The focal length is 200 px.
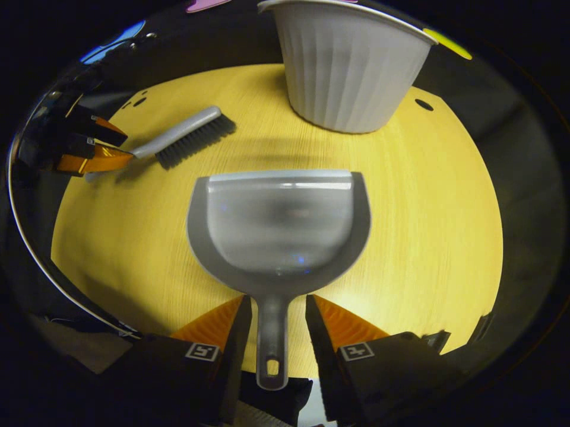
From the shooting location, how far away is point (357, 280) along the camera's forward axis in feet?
0.67

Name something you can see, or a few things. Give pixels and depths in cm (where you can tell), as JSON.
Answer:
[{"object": "yellow wooden desk", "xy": [430, 225], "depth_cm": 22.1}, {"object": "white ribbed garbage bin", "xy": [347, 77]}]

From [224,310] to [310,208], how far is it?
130 mm

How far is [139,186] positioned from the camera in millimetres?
256

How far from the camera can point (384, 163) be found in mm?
254

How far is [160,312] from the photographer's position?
0.20 m

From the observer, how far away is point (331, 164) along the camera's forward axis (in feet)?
0.84

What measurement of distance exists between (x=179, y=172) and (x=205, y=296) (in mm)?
212

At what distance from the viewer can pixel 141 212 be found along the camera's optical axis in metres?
0.24

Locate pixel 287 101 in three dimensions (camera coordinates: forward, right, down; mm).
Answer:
(300, 8, -240)

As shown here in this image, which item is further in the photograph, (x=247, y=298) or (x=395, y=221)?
(x=395, y=221)

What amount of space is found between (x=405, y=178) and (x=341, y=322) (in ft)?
0.82

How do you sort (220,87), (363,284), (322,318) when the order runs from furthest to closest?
(220,87) → (363,284) → (322,318)

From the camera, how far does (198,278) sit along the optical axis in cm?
21.4

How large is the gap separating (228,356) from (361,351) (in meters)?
0.06

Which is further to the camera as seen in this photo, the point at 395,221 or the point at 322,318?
the point at 395,221

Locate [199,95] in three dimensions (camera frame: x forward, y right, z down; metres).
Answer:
(0.316, -0.186, -0.304)

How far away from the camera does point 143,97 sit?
0.34 meters
